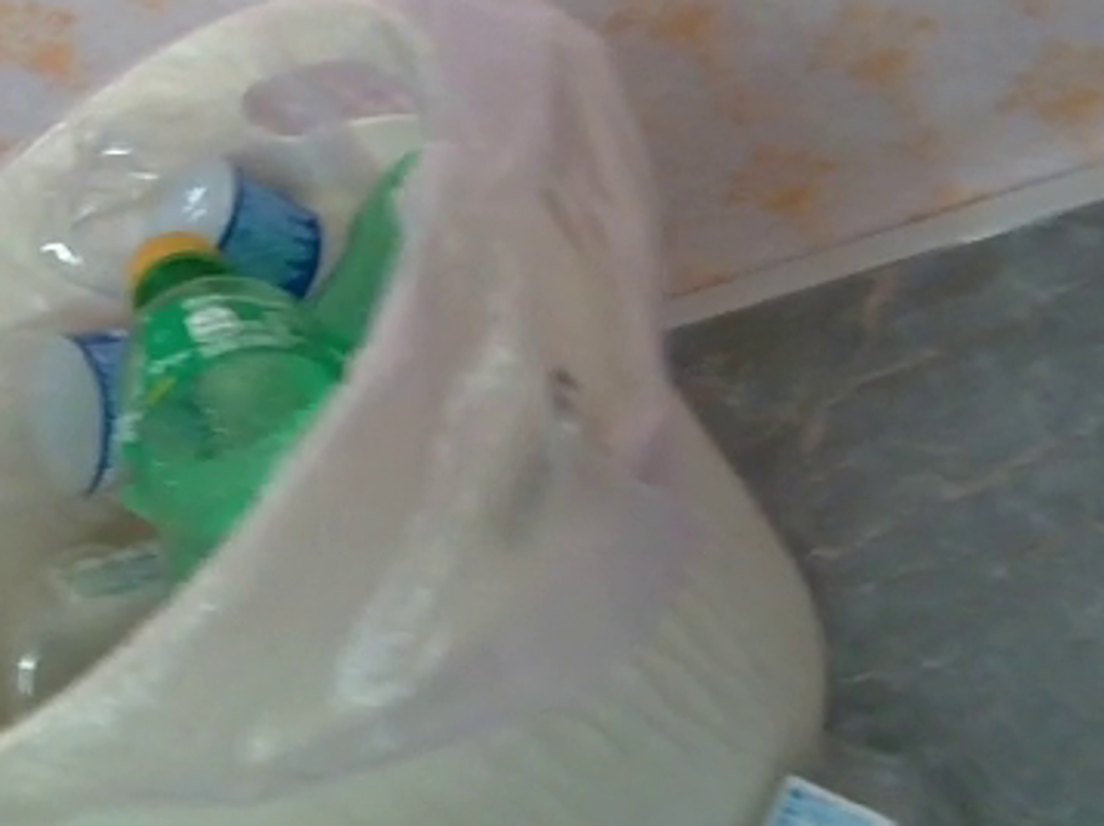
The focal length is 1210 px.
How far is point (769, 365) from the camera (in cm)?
59.4
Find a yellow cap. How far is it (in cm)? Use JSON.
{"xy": [183, 245], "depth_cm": 37.3}
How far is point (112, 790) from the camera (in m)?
0.252
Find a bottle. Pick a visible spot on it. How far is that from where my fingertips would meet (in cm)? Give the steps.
Where the fingertips would meet: pixel (581, 705), depth: about 9.3 cm
Bottle: pixel (232, 371), depth: about 31.4 cm
Forward = object depth - fingertip depth = 31.4 - 9.3 = 22.1 cm
Right of the fingertips: about -9.0 cm
Down from the fingertips: about -0.4 cm
Straight-line distance = sqrt(forward^2 + right^2 + down^2) = sqrt(22.1^2 + (-9.0)^2 + (-0.4)^2) = 23.9 cm
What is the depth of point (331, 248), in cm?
47.9
